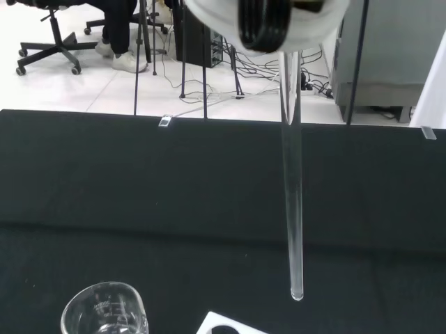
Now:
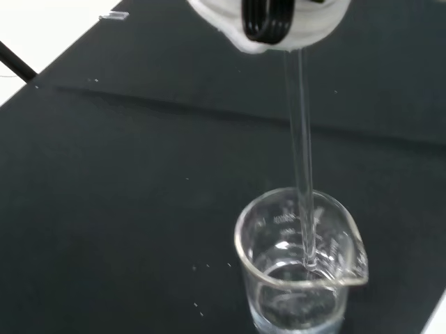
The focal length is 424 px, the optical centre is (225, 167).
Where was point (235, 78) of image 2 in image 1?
[78, 198]
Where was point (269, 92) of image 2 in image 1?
[105, 207]
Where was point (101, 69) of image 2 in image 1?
out of view
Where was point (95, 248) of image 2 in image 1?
out of view
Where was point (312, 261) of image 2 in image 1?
out of view
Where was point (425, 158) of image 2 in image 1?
[214, 248]
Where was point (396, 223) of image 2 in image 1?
[192, 298]
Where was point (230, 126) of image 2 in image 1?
[72, 238]
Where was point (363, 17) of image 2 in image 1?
[179, 145]
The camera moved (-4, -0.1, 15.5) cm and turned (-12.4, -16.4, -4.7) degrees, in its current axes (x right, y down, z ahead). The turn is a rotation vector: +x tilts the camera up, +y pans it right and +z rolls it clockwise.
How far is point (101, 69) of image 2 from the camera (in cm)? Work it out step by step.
Same point in image 1: out of view, so can't triangulate
Depth ~ 55.9 cm
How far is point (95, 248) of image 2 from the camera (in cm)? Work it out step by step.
Same point in image 1: out of view, so can't triangulate
Depth ~ 36.7 cm
